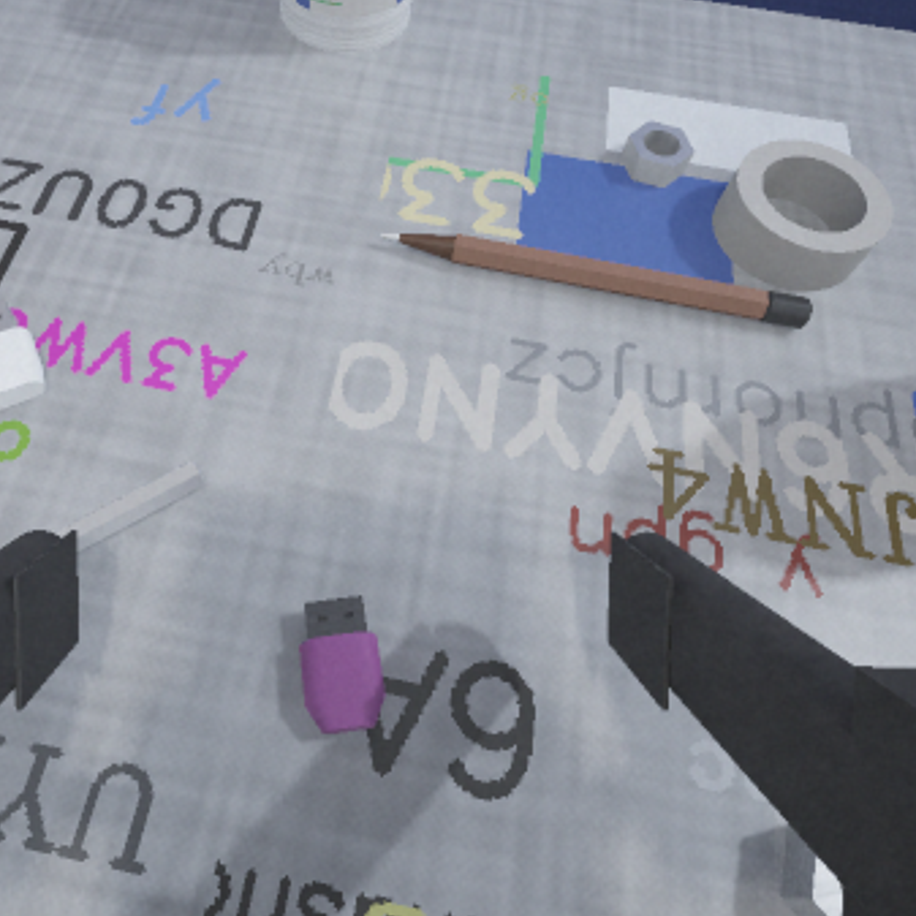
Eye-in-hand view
Camera-to-roll of tape seen at (811, 188) range?
0.271 metres
Camera-to-nut seen at (661, 142) range?
0.283 metres
Camera-to-pencil seen at (615, 278) range?
0.248 metres
